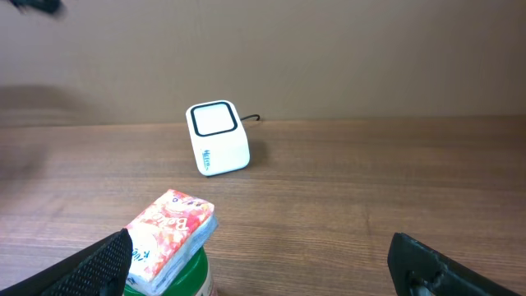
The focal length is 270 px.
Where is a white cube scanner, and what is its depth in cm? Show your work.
Pixel: (218, 136)
Opposite edges: (191, 142), (244, 131)
Apparent size = √((244 − 191)² + (142 − 131)²) = 54 px
True size ≈ 8.7 cm
Distance = focal length × true size ÷ apparent size = 270 × 8.7 ÷ 54 = 43.5 cm
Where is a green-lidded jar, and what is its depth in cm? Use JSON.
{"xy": [192, 284], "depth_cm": 19.2}
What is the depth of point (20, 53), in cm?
63.4
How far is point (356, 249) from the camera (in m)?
0.293
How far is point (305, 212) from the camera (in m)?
0.350
